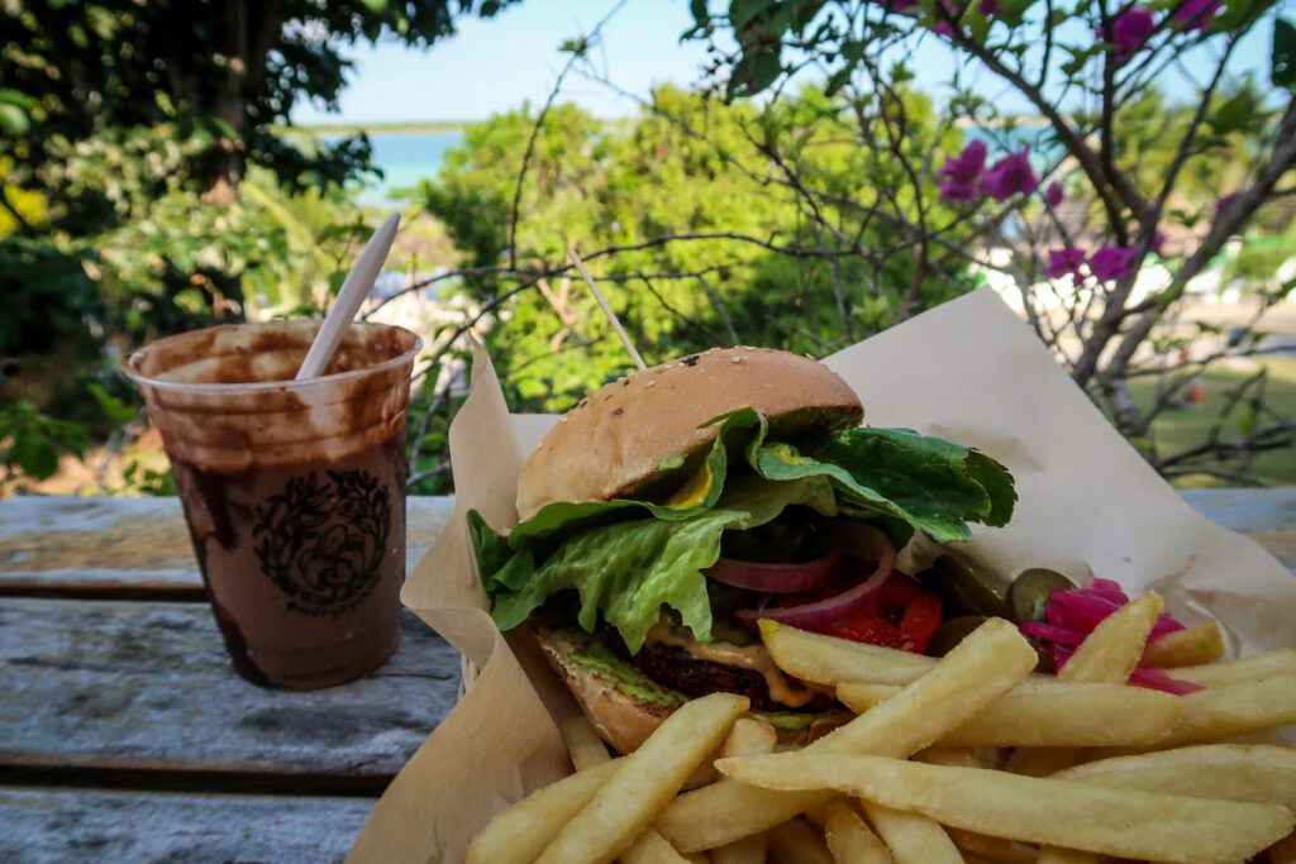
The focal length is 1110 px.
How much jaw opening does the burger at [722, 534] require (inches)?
Maybe 4.6 in.

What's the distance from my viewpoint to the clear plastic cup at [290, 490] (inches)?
The clear plastic cup at [290, 490] sits about 12.6 in away.

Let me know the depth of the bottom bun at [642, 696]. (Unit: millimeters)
Estimated at 308 mm.

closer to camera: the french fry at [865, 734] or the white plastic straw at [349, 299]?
Pretty sure it's the french fry.

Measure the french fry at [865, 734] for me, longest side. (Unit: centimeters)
It comes to about 9.9 cm.

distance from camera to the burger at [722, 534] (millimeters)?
Somewhere near 314 mm.

